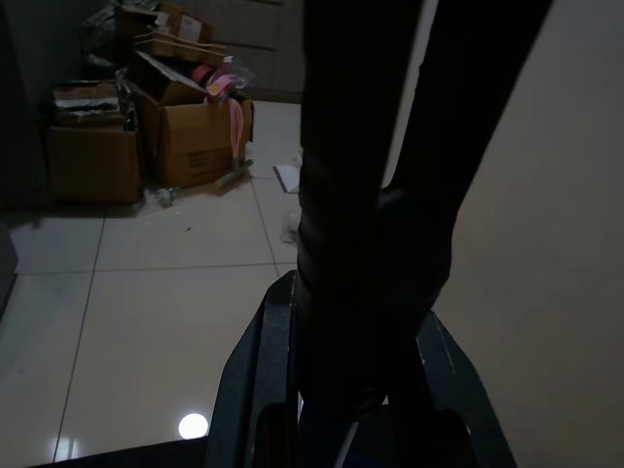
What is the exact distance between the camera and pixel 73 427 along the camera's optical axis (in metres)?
0.916

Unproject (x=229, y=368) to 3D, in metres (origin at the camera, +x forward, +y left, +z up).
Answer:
(0.083, 0.017, -0.028)

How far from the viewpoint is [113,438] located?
909mm

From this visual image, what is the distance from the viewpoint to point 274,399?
0.212ft

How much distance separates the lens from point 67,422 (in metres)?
0.922

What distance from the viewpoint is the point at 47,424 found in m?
0.913

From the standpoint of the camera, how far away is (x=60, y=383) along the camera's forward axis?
3.228 feet

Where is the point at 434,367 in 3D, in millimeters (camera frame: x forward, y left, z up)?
(72, -22, -24)

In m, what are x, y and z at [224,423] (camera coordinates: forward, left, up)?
(0.065, 0.014, -0.031)

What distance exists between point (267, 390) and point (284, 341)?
0.035 feet

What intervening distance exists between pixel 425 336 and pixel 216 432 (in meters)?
0.042

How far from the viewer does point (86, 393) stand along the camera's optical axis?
973mm

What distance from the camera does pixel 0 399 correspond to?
3.086 feet

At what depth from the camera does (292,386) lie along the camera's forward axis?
6.7 cm
